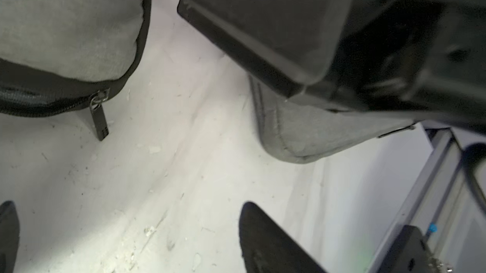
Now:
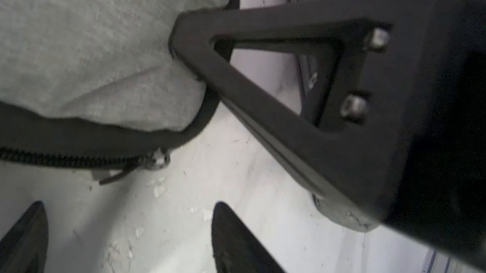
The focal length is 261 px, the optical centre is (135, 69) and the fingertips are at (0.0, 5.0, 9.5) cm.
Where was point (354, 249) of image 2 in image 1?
[310, 187]
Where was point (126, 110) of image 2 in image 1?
[80, 67]
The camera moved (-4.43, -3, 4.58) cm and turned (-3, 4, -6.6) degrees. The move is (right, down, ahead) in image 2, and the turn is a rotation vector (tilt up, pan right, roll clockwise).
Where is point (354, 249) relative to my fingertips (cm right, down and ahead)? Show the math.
In image 1: (310, 187)
Lens distortion: small
Without the rotation = (310, 187) rotated by (3, -4, 6.6) degrees = (268, 184)
Parallax in x = 268 − 354 = -86 px
Pixels from centre = 268 − 135 = 133 px
Depth = (focal length × move right − pixels from centre × move ahead) ÷ parallax = (261 × (-4.43) − 133 × 4.58) ÷ (-86) = (-1156.23 − 609.14) ÷ (-86) = -1765.37 ÷ (-86) = 20.5 cm
Right of the camera ≈ 17.3 cm
Down from the camera ≈ 13.3 cm
From the fingertips = (right, down, depth) − fingertips = (17.3, 13.3, 20.5) − (0.0, 5.0, 9.5) = (17.3, 8.3, 11.0) cm
Between the fingers? no
